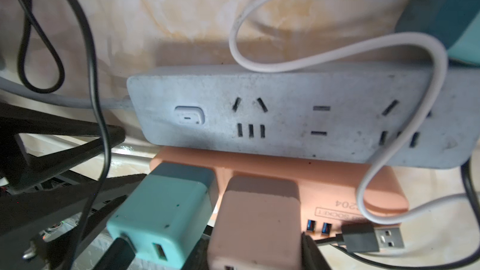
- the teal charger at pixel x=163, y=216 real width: 4cm.
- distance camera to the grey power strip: 10cm.
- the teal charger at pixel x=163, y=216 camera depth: 10cm.
